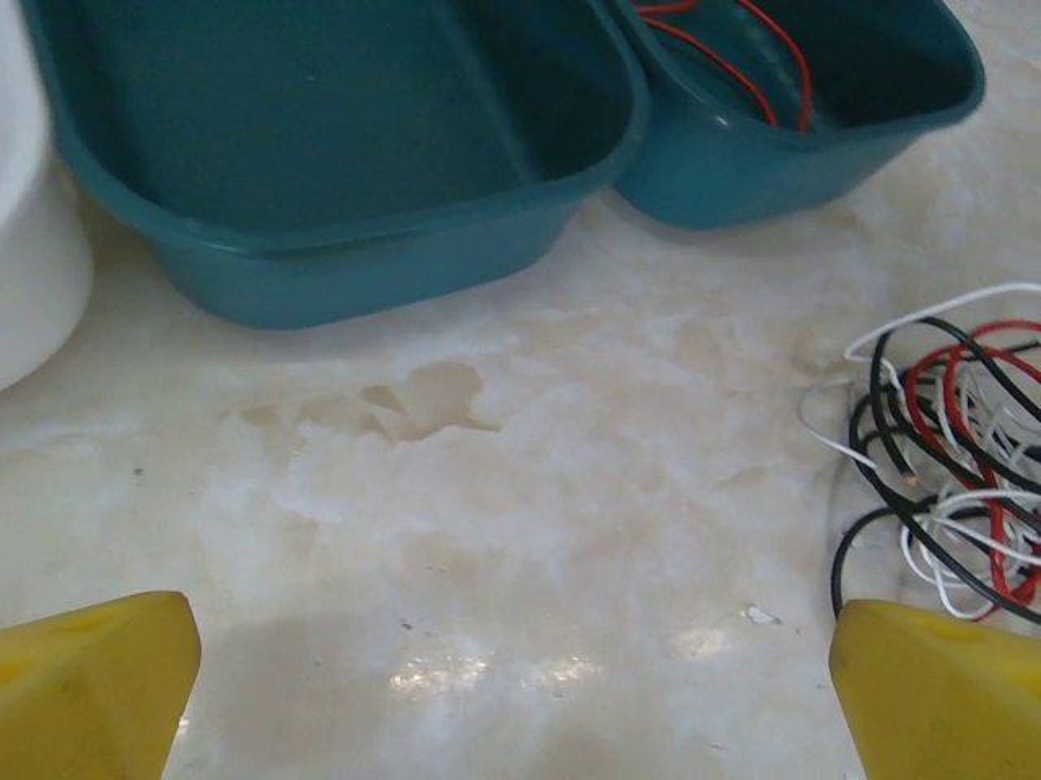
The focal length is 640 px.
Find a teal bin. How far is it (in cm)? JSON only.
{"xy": [319, 161], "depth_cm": 23.4}
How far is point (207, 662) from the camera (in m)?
0.17
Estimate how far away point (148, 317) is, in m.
0.20
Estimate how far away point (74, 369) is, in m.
0.19
